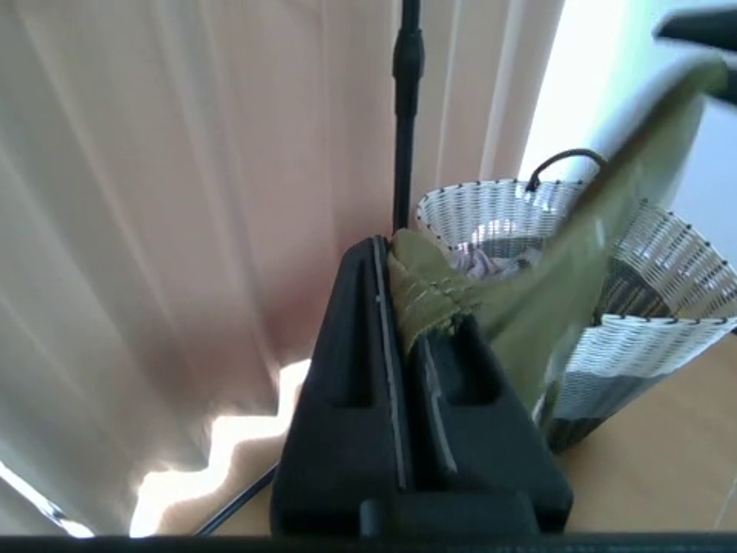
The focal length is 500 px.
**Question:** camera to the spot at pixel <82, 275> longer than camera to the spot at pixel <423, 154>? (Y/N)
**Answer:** N.

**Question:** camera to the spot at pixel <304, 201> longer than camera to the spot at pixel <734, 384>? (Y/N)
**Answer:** N.

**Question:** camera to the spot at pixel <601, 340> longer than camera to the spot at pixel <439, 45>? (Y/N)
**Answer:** N.

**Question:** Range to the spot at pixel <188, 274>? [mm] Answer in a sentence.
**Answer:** Its depth is about 744 mm.

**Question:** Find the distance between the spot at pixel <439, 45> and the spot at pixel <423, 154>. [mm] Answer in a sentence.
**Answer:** My estimate is 222 mm.

